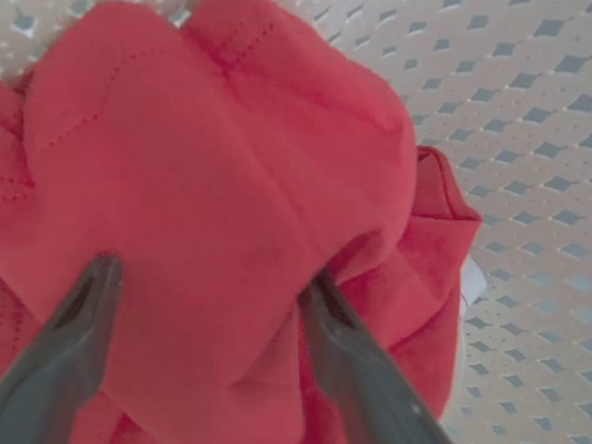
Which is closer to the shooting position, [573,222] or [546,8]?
[546,8]

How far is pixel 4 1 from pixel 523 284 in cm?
18.7

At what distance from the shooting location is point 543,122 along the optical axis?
0.151 meters

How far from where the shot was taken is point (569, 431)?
0.164 meters

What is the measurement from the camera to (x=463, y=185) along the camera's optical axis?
0.181 metres

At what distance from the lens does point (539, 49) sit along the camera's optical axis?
0.460 feet

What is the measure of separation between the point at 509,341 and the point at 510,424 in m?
0.032

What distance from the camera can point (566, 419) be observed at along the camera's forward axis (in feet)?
0.545

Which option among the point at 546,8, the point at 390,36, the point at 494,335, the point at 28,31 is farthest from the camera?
the point at 494,335

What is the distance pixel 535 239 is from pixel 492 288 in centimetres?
2.8

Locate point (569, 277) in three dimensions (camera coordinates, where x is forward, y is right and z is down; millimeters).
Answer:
(163, 91, 19)

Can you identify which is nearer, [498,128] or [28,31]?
[28,31]

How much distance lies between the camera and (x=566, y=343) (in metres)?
0.168

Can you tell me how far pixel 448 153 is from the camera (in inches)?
7.02

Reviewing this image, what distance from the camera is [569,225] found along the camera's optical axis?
15.9cm

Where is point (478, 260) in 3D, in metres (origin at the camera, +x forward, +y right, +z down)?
(0.188, 0.071, 0.016)

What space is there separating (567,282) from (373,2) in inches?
4.45

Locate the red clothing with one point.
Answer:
[184,119]
